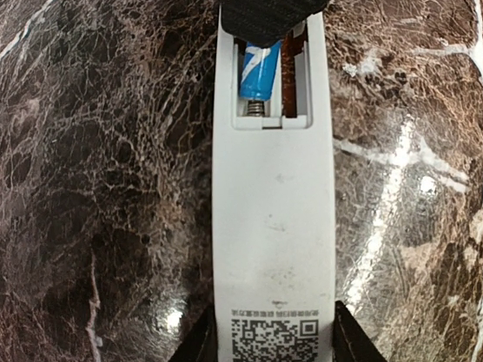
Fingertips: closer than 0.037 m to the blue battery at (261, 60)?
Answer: nope
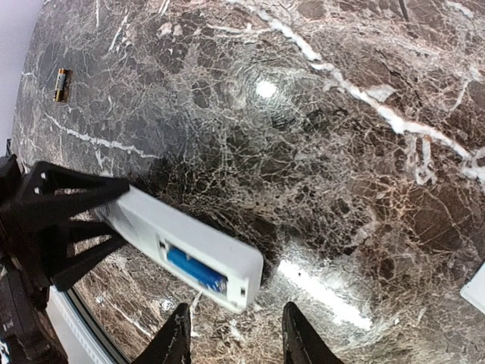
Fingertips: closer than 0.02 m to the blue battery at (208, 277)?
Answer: nope
